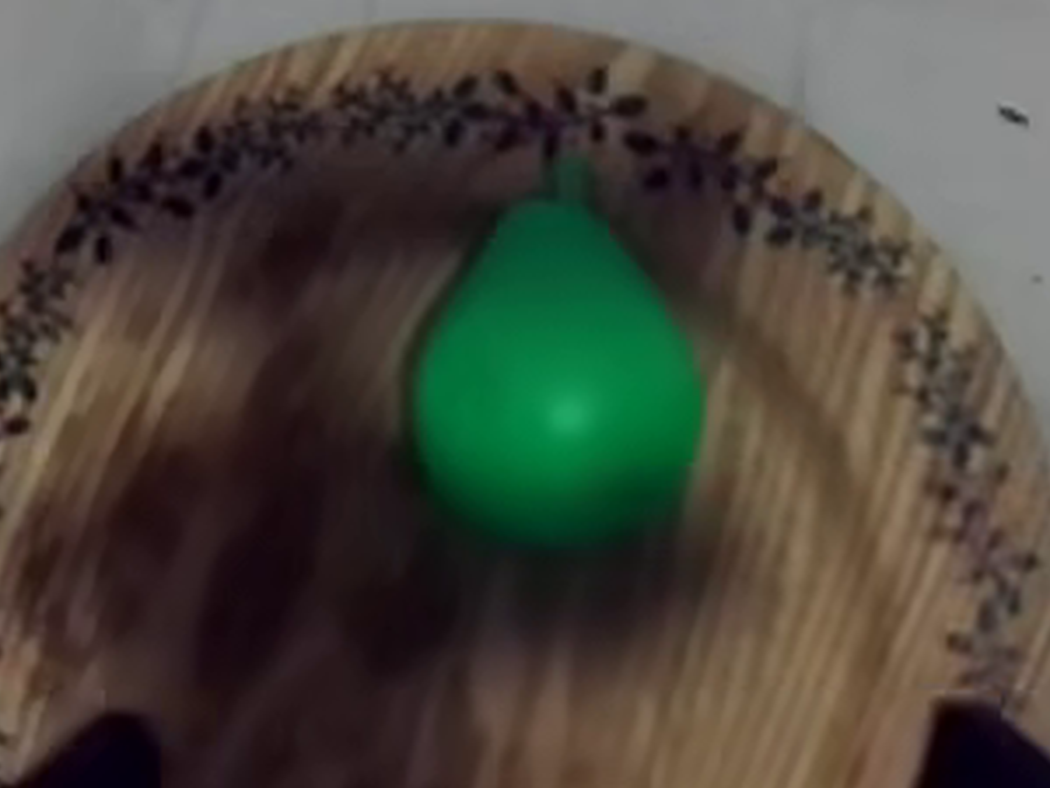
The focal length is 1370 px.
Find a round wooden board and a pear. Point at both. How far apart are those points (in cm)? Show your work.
Round wooden board: at (257, 670), depth: about 33.3 cm
Pear: at (554, 397), depth: about 27.4 cm
Offset across the image: about 10.1 cm
Depth offset = 33.3 - 27.4 = 5.9 cm
Distance = sqrt(offset across the image^2 + depth offset^2) = sqrt(10.1^2 + 5.9^2) = 11.7 cm
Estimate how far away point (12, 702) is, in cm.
32.8
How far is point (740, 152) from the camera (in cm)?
32.6
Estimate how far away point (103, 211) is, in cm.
32.4
